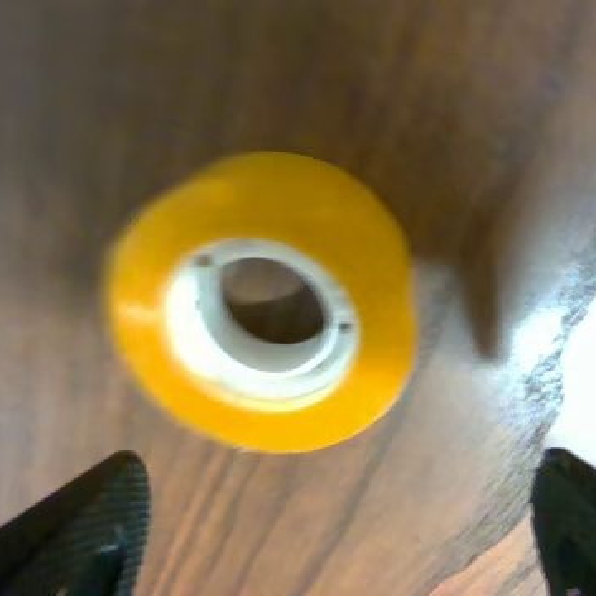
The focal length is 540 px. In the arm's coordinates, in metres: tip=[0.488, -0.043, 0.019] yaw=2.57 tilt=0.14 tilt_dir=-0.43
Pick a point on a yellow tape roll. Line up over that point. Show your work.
Yellow tape roll: pixel (278, 398)
Going straight down, the gripper lands at: (341, 450)
Gap right in the picture ~ -0.012 m
Gap up in the picture ~ 0.010 m
Picture right, in the arm's axes = (cos(yaw), sin(yaw)) = (cos(2.57), sin(2.57)) = (-0.841, 0.541)
Picture up, in the arm's axes = (-sin(yaw), cos(yaw)) = (-0.541, -0.841)
Move = gap right * picture right + gap up * picture up = -0.012 * (-0.841, 0.541) + 0.010 * (-0.541, -0.841) = (0.005, -0.015) m
Target = tip + move = (0.488, -0.043) + (0.005, -0.015) = (0.493, -0.058) m
Length of the move = sqrt(0.005**2 + (-0.015)**2) = 0.016 m
Lined up before the move (within 0.02 m)? 0.016 < 0.02, so yes
